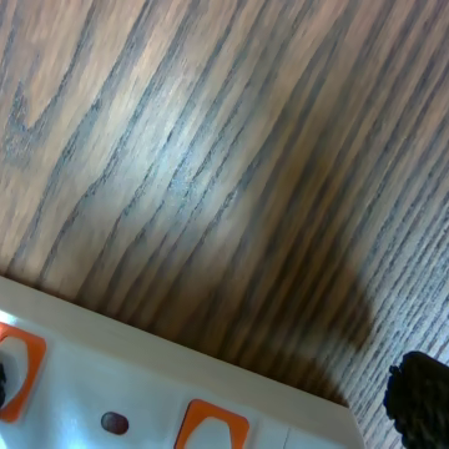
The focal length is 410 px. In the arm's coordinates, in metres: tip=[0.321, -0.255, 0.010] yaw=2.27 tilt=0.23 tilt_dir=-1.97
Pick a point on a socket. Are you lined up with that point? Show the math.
Socket: pixel (119, 387)
Going straight down, the gripper lands at: (211, 328)
Error right in the picture ≈ -0.021 m
Error up in the picture ≈ -0.006 m
Picture right, in the arm's axes = (cos(yaw), sin(yaw)) = (cos(2.27), sin(2.27)) = (-0.644, 0.765)
Picture up, in the arm's axes = (-sin(yaw), cos(yaw)) = (-0.765, -0.644)
Move = error right · picture right + error up · picture up = -0.021 · (-0.644, 0.765) + (-0.006) · (-0.765, -0.644) = (0.018, -0.012) m
Target = tip + move = (0.321, -0.255) + (0.018, -0.012) = (0.339, -0.267) m
Distance to move = √(0.018² + (-0.012)²) = 0.022 m
Lined up (within 0.02 m)? 0.022 ≥ 0.02, so no
